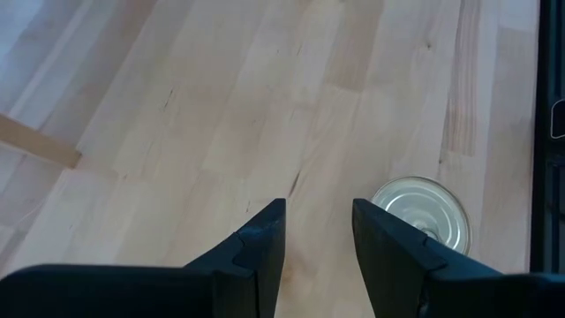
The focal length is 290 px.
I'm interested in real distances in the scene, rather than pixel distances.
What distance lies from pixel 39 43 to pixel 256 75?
0.270 metres

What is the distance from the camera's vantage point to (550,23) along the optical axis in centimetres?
34.3

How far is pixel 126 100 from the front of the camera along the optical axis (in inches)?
12.59

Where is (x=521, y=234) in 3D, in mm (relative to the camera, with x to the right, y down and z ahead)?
(227, 69, 271)

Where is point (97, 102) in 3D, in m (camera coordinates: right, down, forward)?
(-0.211, -0.066, 0.319)

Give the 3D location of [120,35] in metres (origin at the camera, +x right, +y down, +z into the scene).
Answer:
(-0.201, -0.154, 0.347)

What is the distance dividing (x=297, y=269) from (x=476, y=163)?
0.693 feet

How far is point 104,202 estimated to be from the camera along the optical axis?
28.4cm

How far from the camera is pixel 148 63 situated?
13.15 inches

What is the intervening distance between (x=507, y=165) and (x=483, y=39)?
0.519 feet

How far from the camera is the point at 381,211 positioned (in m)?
0.090

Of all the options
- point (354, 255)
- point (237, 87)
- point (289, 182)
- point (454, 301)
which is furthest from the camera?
point (237, 87)

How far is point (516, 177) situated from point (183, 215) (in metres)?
0.338

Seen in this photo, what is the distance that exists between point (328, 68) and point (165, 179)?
216mm

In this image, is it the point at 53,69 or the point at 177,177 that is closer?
the point at 177,177

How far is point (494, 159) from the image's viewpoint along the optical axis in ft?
0.964

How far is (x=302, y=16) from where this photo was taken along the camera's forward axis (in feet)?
1.154

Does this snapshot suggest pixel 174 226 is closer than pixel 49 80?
Yes

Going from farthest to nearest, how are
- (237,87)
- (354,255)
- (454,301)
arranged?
(237,87)
(354,255)
(454,301)

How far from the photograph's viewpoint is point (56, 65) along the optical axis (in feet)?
1.097

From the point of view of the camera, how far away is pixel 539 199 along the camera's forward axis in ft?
0.920

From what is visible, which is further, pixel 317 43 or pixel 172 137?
pixel 317 43

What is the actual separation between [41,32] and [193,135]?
0.244m
